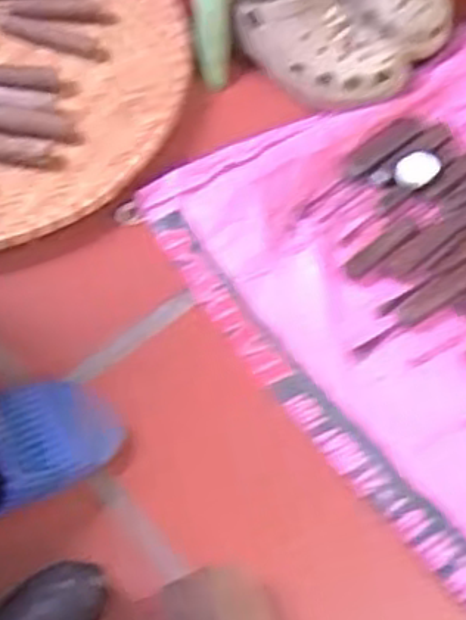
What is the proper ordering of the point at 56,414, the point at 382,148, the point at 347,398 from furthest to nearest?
the point at 382,148, the point at 347,398, the point at 56,414

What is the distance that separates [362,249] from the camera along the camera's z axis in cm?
90.1

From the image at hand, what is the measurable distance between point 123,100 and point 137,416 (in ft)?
1.076

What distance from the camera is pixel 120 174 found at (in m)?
0.861

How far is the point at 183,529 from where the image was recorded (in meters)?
0.788

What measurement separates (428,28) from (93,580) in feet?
2.118

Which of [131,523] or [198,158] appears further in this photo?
[198,158]

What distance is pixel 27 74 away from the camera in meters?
0.902

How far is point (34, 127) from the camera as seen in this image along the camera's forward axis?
886 millimetres

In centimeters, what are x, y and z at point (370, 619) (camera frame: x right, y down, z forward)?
(9.9, 22.5, 76.5)

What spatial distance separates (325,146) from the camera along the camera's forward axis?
3.092 ft

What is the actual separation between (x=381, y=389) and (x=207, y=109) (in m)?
0.317

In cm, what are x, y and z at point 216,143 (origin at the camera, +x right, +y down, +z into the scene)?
(-1.6, -16.2, 92.6)

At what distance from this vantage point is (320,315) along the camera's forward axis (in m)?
0.863

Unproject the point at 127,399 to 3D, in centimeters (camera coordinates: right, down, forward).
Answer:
(-8.8, 7.4, 81.3)

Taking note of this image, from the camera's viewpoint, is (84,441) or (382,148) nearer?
(84,441)

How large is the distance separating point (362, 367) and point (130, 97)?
349 millimetres

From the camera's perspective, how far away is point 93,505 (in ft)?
2.446

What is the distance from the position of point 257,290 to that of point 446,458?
0.205 meters

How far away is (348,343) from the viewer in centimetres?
85.3

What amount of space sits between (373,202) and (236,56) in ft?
0.705

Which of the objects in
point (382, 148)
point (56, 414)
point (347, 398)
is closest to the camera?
point (56, 414)

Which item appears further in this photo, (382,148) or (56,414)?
(382,148)
